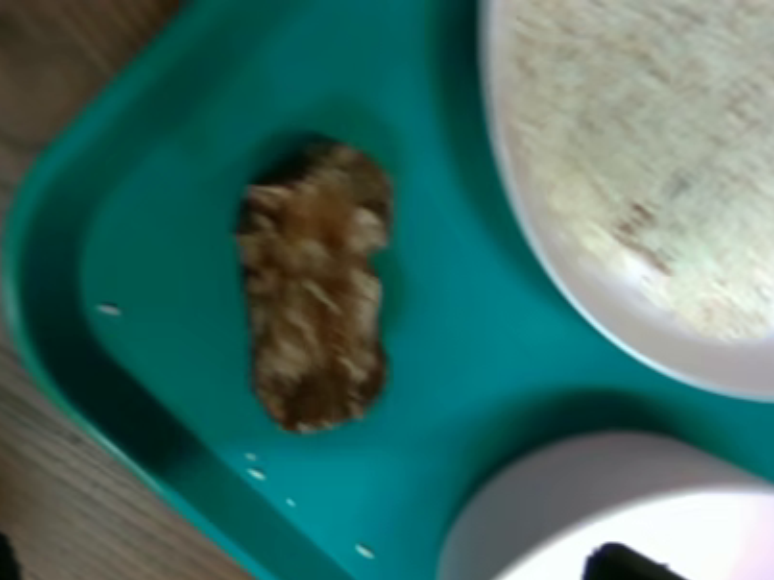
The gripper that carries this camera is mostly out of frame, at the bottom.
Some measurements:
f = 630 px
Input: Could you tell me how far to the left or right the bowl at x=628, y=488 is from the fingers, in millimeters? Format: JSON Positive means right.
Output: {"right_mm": 78}
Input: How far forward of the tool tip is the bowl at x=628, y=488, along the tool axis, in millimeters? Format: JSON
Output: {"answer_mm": 47}
